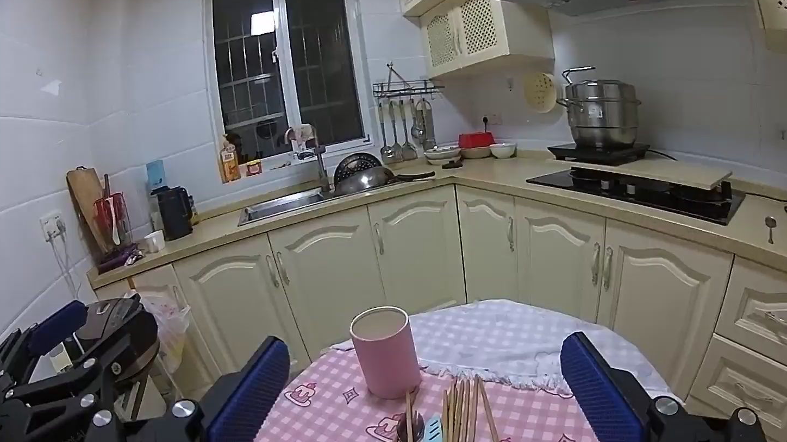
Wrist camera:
Is the pink cup on the right-hand or left-hand side of the white checked cloth located at x=508, y=342 in this picture?
=> Left.
Given a maximum jaw aperture of 0.1 metres, is the pink cup too wide to be grasped between the jaws? True or false?
=> False.
